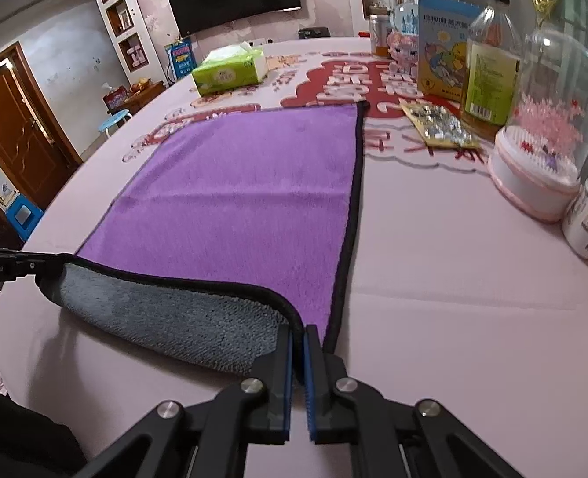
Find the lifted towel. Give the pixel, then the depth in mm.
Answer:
(172, 311), 148 mm

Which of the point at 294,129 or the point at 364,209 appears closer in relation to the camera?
the point at 364,209

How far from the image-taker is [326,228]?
0.659 ft

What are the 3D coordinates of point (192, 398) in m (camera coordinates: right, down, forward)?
(-0.064, 0.098, 0.138)

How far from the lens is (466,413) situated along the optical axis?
0.347 feet

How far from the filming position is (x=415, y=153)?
0.828 ft

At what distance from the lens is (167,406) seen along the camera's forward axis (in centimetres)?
5.7

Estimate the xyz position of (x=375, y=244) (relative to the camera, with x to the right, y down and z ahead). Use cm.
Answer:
(5.9, 0.4, 18.9)

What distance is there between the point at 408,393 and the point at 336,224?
0.128 metres

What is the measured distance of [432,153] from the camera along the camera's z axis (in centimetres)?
25.0

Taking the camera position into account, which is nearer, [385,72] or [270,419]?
[270,419]

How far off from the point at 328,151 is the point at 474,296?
0.191 metres

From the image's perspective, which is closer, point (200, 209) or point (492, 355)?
point (492, 355)

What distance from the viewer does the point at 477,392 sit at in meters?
0.112

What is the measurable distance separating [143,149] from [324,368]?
445 mm

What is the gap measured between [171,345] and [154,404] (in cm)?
5.1

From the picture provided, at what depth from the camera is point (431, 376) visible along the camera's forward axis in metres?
0.126

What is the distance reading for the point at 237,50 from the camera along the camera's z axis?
17.97 inches
